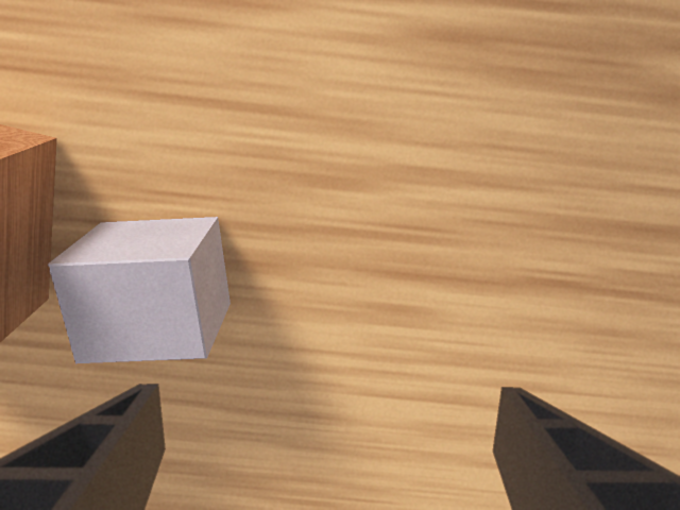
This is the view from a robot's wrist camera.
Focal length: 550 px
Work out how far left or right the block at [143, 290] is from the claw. 0.054 m left
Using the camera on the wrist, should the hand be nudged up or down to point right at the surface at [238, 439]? Down
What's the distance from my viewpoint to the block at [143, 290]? 0.161 m
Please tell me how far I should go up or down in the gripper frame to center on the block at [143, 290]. 0.009 m up
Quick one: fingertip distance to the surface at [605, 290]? 0.131 m
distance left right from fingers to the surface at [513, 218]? 0.064 m right
